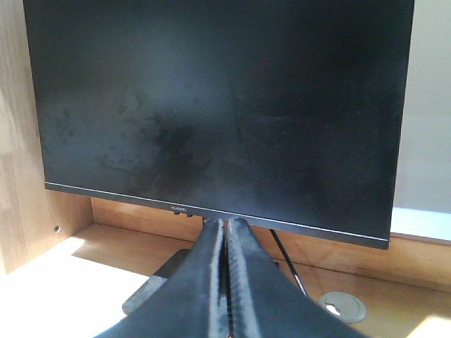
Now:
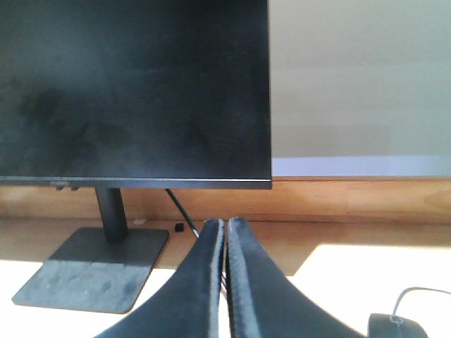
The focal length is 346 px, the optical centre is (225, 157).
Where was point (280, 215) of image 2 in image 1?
[384, 273]
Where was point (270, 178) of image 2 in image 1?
[387, 238]
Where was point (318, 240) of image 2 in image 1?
[429, 310]
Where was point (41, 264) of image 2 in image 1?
[147, 278]
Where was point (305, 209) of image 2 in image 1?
[415, 272]
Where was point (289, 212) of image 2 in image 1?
[396, 272]
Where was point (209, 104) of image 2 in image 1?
[330, 155]
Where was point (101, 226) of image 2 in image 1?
hidden
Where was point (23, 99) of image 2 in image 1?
[161, 132]
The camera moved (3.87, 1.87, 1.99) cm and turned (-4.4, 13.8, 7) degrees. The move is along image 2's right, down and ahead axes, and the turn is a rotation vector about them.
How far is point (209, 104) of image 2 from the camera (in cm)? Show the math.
Same point in image 1: (330, 155)
Lens distortion: small
Without the rotation = (330, 155) rotated by (4.4, -13.8, -7) degrees = (241, 122)
Shift in x = 241 − 209 = 32 px
Pixels from centre = 241 − 225 = 16 px
Depth = (focal length × move right − pixels from centre × move ahead) / shift = (346 × 3.87 − 16 × 1.99) / 32 = (1339.02 − 31.84) / 32 = 1307.18 / 32 = 40.8 cm
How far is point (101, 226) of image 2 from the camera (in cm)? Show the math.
Same point in image 1: hidden, so can't triangulate
Depth ≈ 65.1 cm
